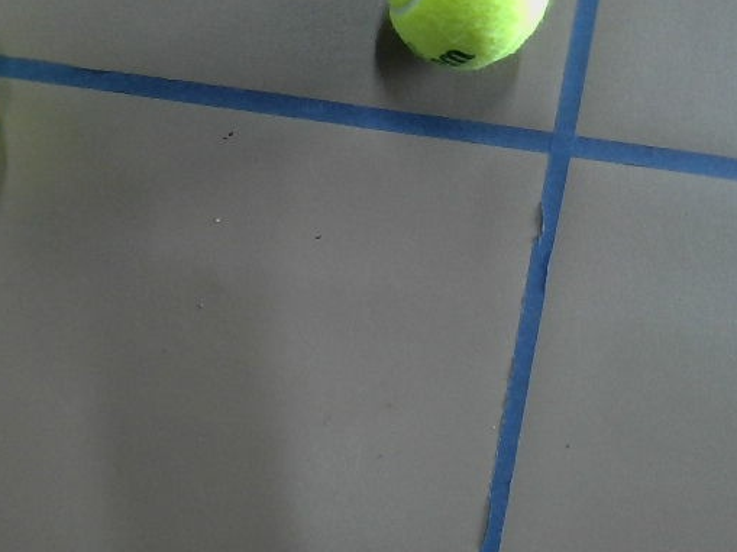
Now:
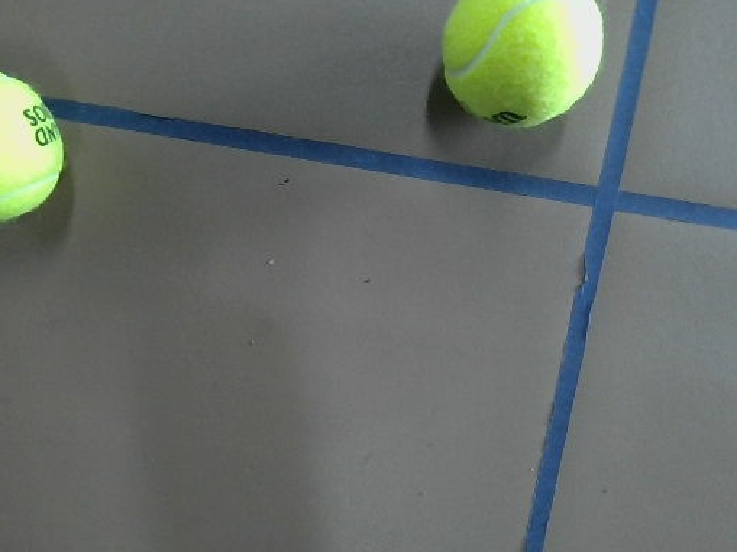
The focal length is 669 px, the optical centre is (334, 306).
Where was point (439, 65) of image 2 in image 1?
[385, 7]
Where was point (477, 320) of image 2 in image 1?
[433, 275]
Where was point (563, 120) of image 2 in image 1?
[517, 63]
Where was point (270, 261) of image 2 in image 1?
[216, 220]
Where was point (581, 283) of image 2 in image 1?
[538, 233]
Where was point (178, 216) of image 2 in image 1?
[118, 175]
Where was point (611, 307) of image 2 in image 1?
[570, 258]
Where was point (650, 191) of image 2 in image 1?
[607, 136]
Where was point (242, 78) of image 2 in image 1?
[179, 27]
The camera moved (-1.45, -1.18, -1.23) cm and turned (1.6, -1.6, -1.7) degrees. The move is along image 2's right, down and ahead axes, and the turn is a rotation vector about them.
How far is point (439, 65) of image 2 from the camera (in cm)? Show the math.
Match in image 1: (385, 7)
Lens distortion: small
Corrected for the turn = (385, 7) rotated by (-1.6, 1.6, 1.7) degrees = (412, 30)
Parallax in y = 30 - 65 = -35 px
Pixels from centre = 30 - 306 = -276 px
Depth = (focal length × move down - pixels from centre × move ahead) / parallax = (669 × (-1.18) - (-276) × (-1.23)) / (-35) = (-789.42 - 339.48) / (-35) = -1128.9 / (-35) = 32.3 cm
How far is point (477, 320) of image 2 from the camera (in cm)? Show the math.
Match in image 1: (433, 275)
Lens distortion: small
Corrected for the turn = (433, 275) rotated by (-1.6, 1.6, 1.7) degrees = (453, 297)
Parallax in x = 453 - 477 = -24 px
Pixels from centre = 453 - 334 = 119 px
Depth = (focal length × move right - pixels from centre × move ahead) / parallax = (669 × (-1.45) - 119 × (-1.23)) / (-24) = (-970.05 - (-146.37)) / (-24) = -823.68 / (-24) = 34.3 cm
